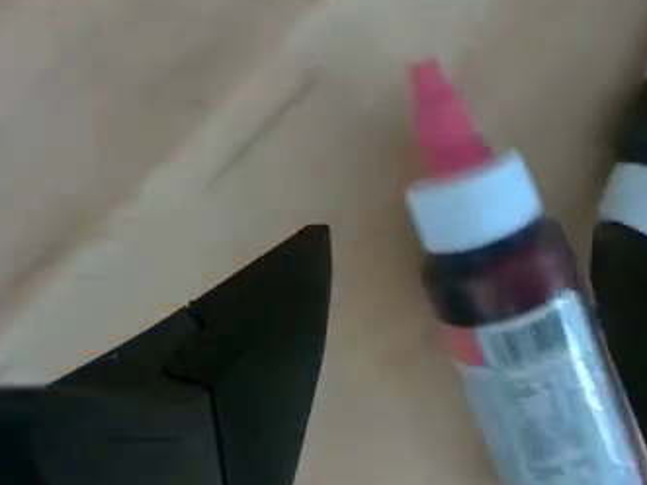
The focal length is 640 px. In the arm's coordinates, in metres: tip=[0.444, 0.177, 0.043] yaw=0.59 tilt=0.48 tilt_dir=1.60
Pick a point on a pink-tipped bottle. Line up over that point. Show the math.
Pink-tipped bottle: pixel (503, 288)
Spot straight below the gripper: (437, 243)
Gap right in the image ≈ 0.012 m
Gap up in the image ≈ -0.008 m
Image right, in the arm's axes = (cos(yaw), sin(yaw)) = (cos(0.59), sin(0.59)) = (0.831, 0.556)
Image up, in the arm's axes = (-sin(yaw), cos(yaw)) = (-0.556, 0.831)
Move = gap right × image right + gap up × image up = 0.012 × (0.831, 0.556) + (-0.008) × (-0.556, 0.831) = (0.014, 0.000) m
New position = tip + move = (0.444, 0.177) + (0.014, 0.000) = (0.458, 0.177) m
Distance to move = √(0.014² + 0.000²) = 0.014 m
Lined up before the move (within 0.02 m)? 0.014 < 0.02, so yes
